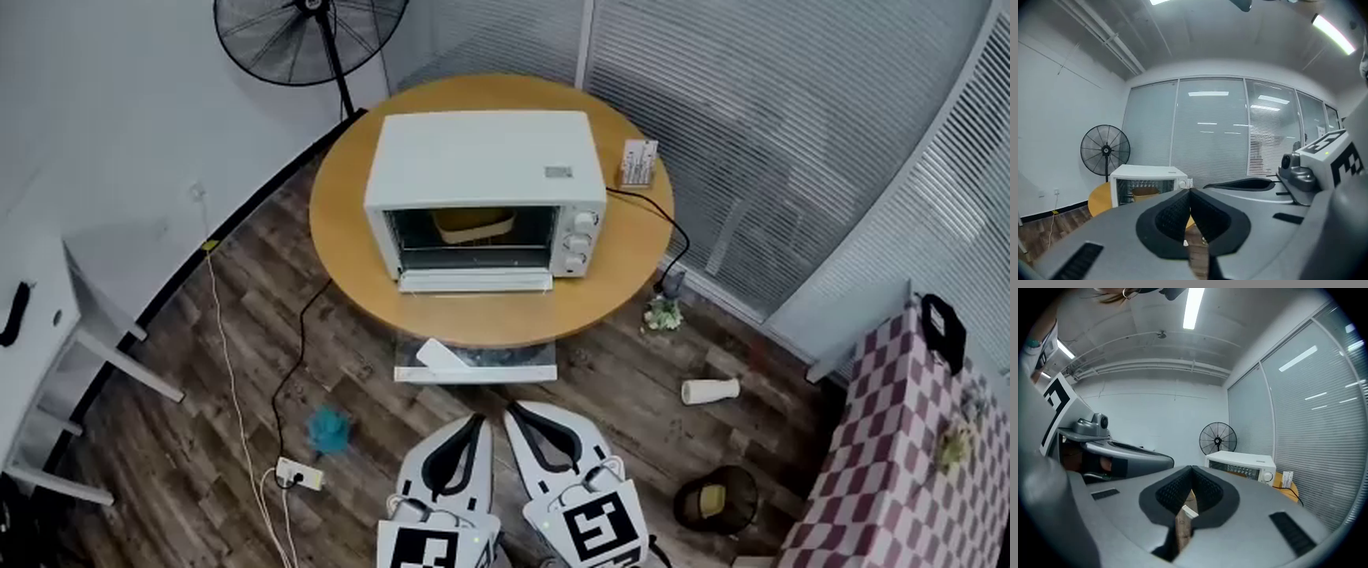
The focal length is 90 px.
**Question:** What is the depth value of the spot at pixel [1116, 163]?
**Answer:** 1.26m

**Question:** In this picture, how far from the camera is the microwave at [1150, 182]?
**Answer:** 0.65m

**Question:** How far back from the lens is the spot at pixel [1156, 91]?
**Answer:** 1.50m

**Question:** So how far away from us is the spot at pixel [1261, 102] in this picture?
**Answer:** 1.19m

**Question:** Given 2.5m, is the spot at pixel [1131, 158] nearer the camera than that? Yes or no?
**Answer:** Yes

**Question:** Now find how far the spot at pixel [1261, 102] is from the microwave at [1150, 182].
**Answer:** 1.71m

